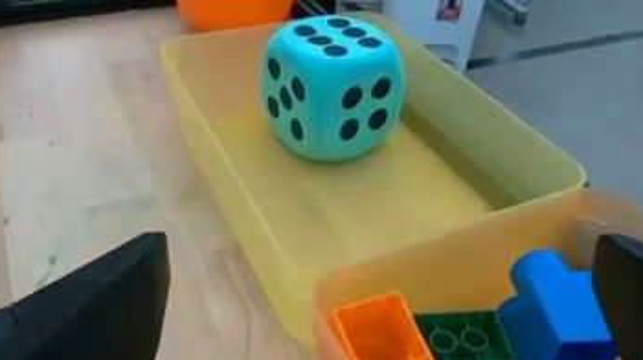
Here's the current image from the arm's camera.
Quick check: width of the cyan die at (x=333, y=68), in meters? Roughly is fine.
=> approx. 0.10 m
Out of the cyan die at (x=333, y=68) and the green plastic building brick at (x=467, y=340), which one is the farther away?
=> the cyan die
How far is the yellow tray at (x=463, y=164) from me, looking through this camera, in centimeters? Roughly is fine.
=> approx. 43 cm
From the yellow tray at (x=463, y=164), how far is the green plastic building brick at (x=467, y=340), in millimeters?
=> approx. 157 mm
